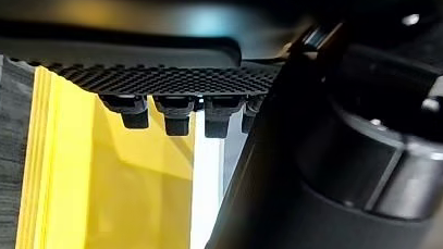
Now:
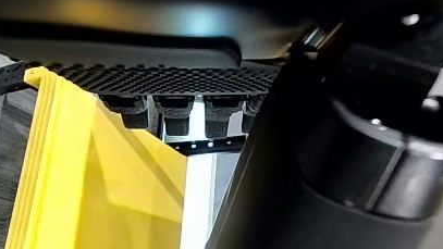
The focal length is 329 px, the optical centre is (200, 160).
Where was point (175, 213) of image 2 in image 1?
[186, 171]
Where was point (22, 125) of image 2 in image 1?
[24, 85]
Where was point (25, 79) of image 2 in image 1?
hidden
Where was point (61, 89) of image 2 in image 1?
hidden
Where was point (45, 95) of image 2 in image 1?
hidden
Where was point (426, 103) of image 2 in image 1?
on the gripper
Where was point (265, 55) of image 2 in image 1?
on the gripper
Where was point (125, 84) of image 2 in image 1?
on the gripper
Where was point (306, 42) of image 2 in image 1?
on the gripper
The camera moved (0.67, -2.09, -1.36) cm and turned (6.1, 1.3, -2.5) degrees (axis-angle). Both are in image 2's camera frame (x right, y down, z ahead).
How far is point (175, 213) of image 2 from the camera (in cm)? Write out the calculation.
Same point in image 1: (186, 171)
Lens distortion: small
Without the rotation = (186, 171) rotated by (-6.1, -1.3, 2.5) degrees = (177, 206)
Parallax in y = 206 - 213 = -7 px, too small to triangulate
Depth by eye ~ 81.6 cm
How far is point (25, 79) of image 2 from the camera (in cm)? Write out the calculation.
Same point in image 1: hidden, so can't triangulate
Depth by eye ~ 57.7 cm
